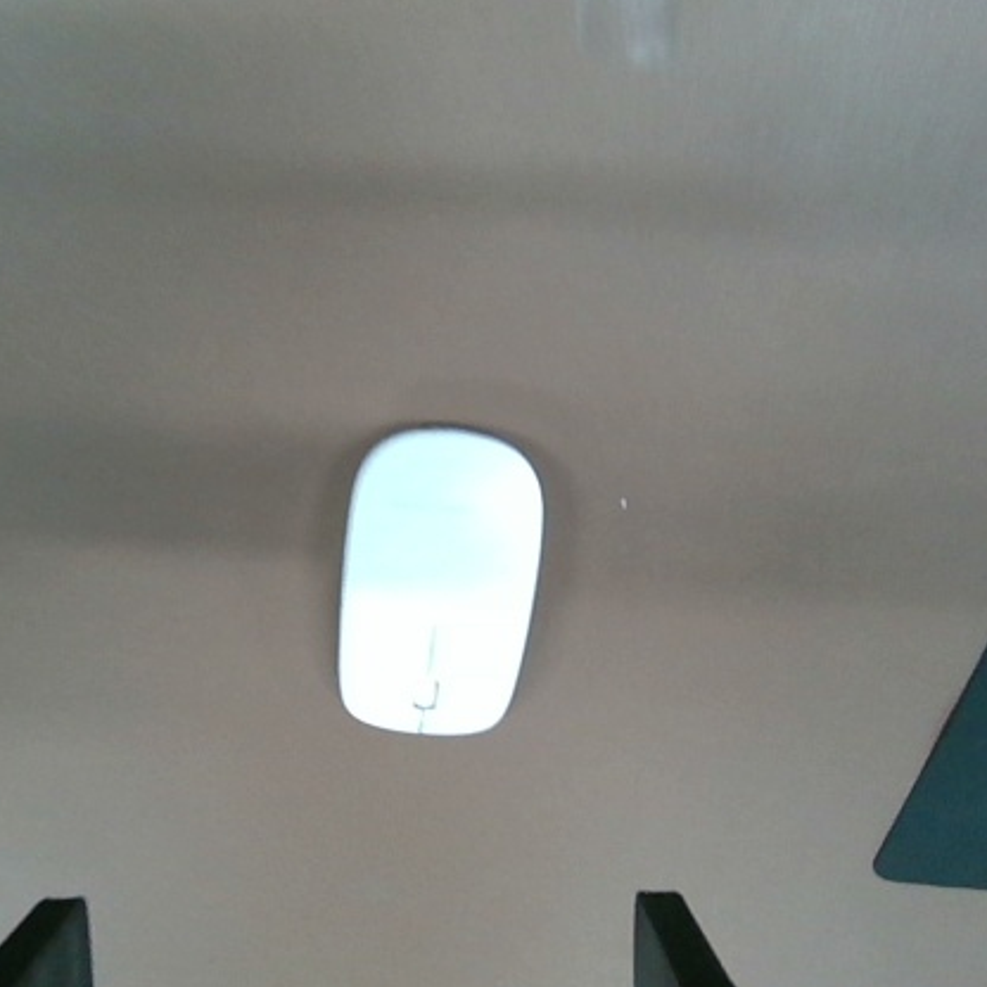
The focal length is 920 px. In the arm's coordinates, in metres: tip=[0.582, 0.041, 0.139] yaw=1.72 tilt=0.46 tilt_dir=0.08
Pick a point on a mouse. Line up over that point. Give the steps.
Mouse: at (444, 584)
Going straight down, the gripper lands at: (401, 545)
Offset right in the picture ≈ 0.012 m
Offset up in the picture ≈ -0.012 m
Picture right, in the arm's axes = (cos(yaw), sin(yaw)) = (cos(1.72), sin(1.72)) = (-0.149, 0.989)
Picture up, in the arm's axes = (-sin(yaw), cos(yaw)) = (-0.989, -0.149)
Move = offset right · picture right + offset up · picture up = 0.012 · (-0.149, 0.989) + (-0.012) · (-0.989, -0.149) = (0.010, 0.014) m
Target = tip + move = (0.582, 0.041) + (0.010, 0.014) = (0.592, 0.055) m
Length of the move = √(0.010² + 0.014²) = 0.017 m
Lined up to begin with (within 0.02 m)? 0.017 < 0.02, so yes
